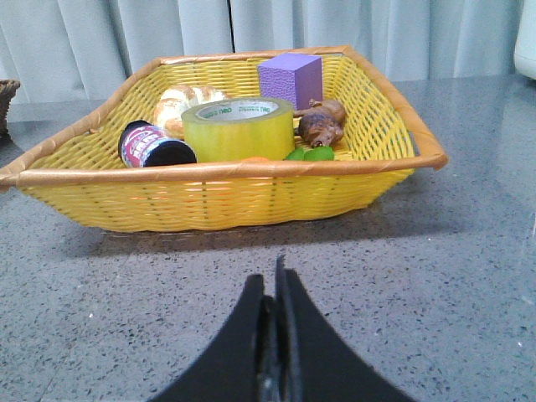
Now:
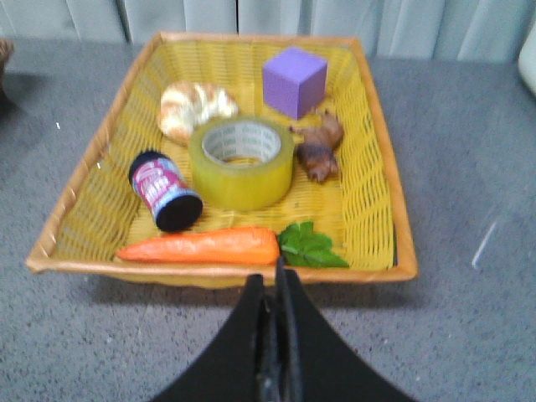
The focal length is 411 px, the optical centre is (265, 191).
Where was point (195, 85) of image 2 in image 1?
[191, 86]
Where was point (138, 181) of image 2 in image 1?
[127, 145]
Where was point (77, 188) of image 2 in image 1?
[59, 142]
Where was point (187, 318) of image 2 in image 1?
[177, 261]
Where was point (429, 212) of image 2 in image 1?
[452, 163]
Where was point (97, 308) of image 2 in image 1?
[70, 262]
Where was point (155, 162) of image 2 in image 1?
[145, 127]
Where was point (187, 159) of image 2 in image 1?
hidden
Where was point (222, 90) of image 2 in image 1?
[219, 91]
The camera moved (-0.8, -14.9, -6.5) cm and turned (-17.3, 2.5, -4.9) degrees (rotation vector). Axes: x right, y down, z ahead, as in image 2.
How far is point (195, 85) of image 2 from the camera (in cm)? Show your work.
Same point in image 1: (191, 86)
Lens distortion: small
Corrected for the turn = (191, 86) rotated by (17.3, -2.5, 4.9) degrees = (177, -72)
Shift in y = -72 - 85 = -157 px
Pixels from centre = -72 - 191 = -263 px
Depth = (focal length × move down - pixels from centre × move ahead) / shift = (411 × (-14.9) - (-263) × (-6.5)) / (-157) = (-6123.9 - 1709.5) / (-157) = -7833.4 / (-157) = 49.9 cm
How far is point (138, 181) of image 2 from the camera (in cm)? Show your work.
Same point in image 1: (127, 145)
Lens distortion: small
Corrected for the turn = (127, 145) rotated by (17.3, -2.5, 4.9) degrees = (104, -5)
Shift in y = -5 - 181 = -186 px
Pixels from centre = -5 - 191 = -196 px
Depth = (focal length × move down - pixels from centre × move ahead) / shift = (411 × (-14.9) - (-196) × (-6.5)) / (-186) = (-6123.9 - 1274) / (-186) = -7397.9 / (-186) = 39.8 cm
